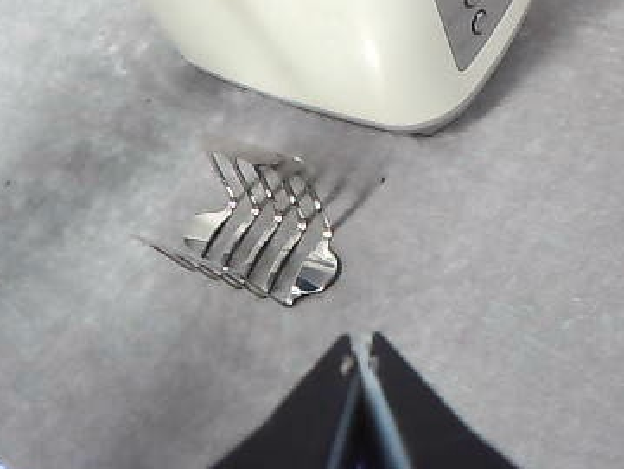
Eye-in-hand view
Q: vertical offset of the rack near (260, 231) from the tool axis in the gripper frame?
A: down 12.1 cm
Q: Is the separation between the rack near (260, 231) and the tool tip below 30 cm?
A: no
